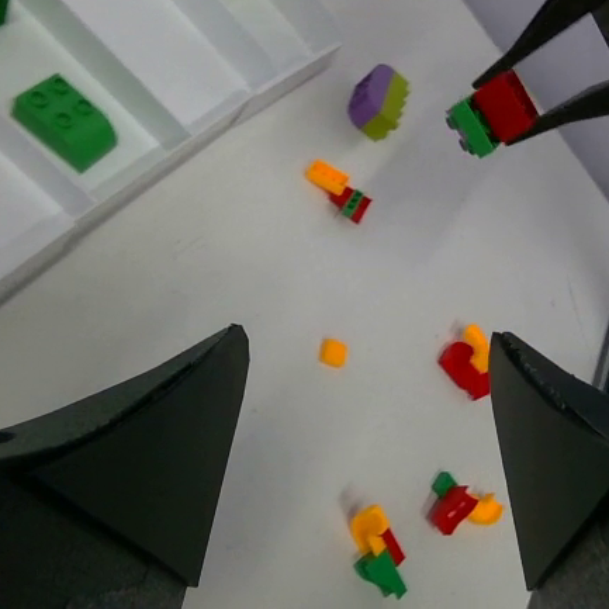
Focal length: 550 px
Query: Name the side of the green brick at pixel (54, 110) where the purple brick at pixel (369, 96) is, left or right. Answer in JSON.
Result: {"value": "right"}
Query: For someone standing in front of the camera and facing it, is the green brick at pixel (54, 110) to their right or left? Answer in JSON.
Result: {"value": "right"}
